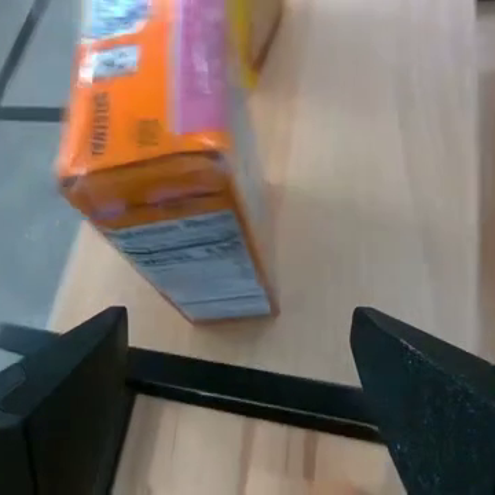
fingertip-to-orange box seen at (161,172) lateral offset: 0.8 in to the left
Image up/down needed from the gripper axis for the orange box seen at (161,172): up
